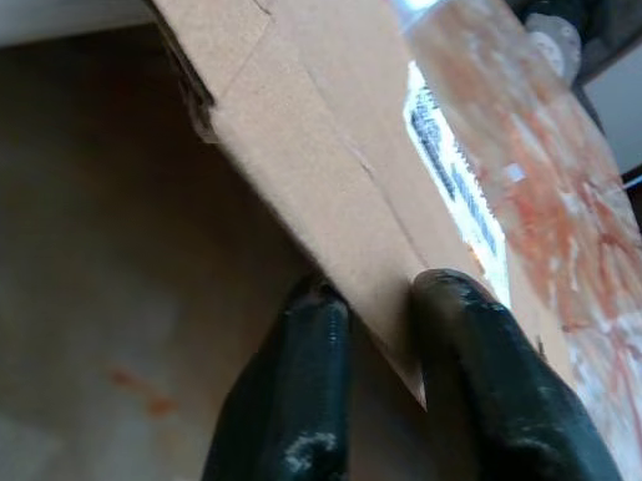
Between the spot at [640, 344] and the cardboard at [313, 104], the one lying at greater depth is the spot at [640, 344].
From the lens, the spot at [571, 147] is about 23.2 inches away.
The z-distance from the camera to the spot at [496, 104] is 17.8 inches.
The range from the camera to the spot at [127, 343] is 4.5 inches.
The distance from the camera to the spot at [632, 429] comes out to 12.3 inches.
